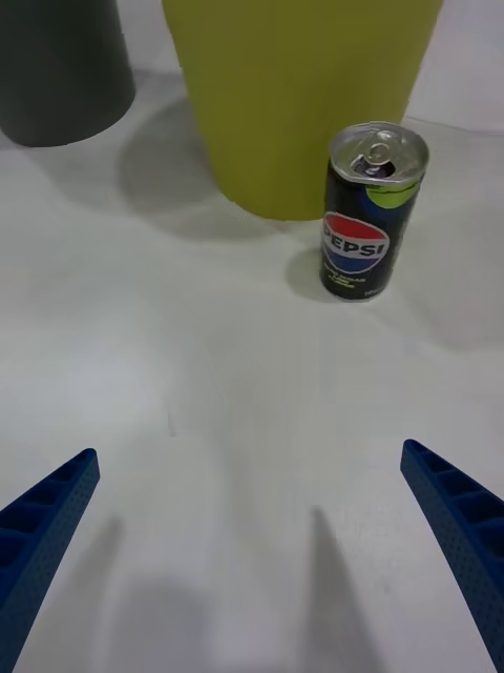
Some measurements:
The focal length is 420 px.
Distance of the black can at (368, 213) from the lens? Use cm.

Approx. 22.4 centimetres

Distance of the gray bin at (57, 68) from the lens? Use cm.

Approx. 36.2 centimetres

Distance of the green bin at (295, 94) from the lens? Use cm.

Approx. 24.4 centimetres

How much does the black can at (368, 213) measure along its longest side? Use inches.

Approx. 4.4 inches

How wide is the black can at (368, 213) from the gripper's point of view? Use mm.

Approx. 50 millimetres

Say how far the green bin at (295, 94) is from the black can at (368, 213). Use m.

Approx. 0.088 metres

